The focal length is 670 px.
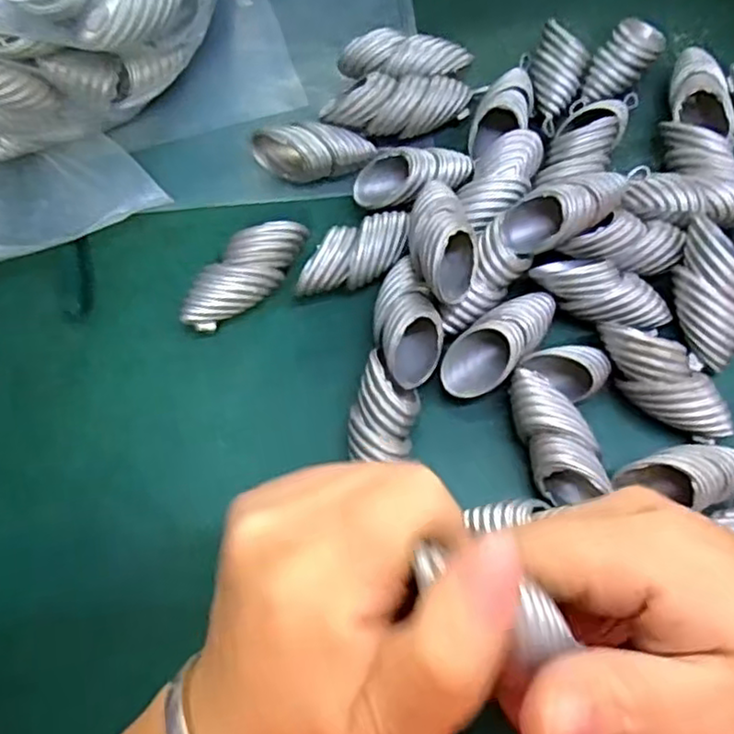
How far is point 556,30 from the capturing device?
13.37 inches

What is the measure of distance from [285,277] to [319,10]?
0.567 feet

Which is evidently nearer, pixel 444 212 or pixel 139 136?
pixel 444 212

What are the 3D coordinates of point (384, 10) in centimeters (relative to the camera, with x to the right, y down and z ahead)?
(1.0, -20.0, 37.6)

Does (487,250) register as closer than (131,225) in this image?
Yes

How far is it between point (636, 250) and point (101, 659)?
28.1 centimetres

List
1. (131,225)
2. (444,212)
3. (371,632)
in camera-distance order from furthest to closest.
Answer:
(131,225)
(444,212)
(371,632)

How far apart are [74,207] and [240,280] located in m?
0.093

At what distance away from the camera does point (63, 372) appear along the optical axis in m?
0.299

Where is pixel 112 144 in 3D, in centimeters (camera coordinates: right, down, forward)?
(-12.9, -11.3, 34.0)

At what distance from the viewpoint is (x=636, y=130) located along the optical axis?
1.138ft

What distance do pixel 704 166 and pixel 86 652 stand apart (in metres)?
0.340

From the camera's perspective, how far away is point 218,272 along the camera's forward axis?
0.972ft

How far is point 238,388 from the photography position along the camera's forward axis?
30.0 centimetres

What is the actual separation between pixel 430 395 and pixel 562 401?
55mm

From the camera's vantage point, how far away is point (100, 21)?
0.243 metres

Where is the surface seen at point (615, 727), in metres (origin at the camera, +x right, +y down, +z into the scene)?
(0.054, 0.079, 0.147)

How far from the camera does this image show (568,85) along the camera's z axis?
336 mm

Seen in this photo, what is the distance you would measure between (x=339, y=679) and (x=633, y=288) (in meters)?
0.212

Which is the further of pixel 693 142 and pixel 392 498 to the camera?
pixel 693 142

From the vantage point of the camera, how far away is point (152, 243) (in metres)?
0.321

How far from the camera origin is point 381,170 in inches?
12.66

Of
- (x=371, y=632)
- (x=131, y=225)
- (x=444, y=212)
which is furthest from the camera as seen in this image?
(x=131, y=225)
